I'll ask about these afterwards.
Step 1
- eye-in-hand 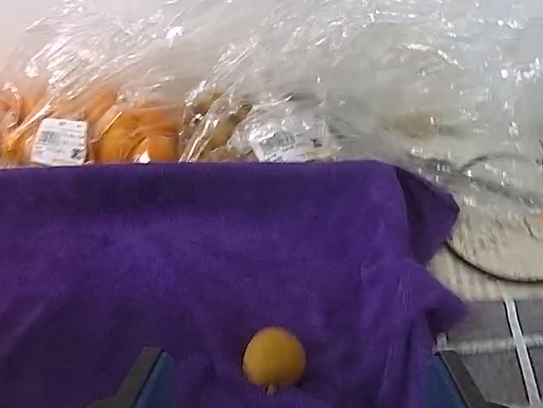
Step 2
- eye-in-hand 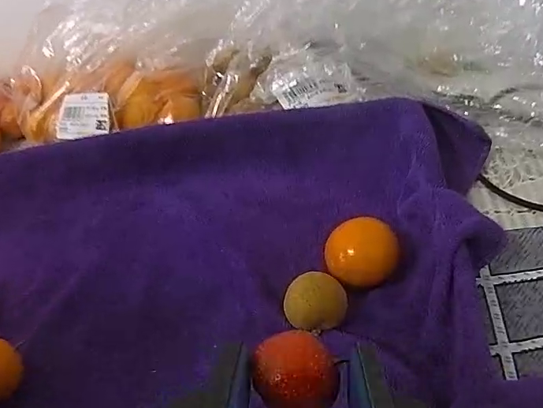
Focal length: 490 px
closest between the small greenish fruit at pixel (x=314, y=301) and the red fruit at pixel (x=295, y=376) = the red fruit
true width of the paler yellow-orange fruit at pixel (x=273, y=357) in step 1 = 2.8 cm
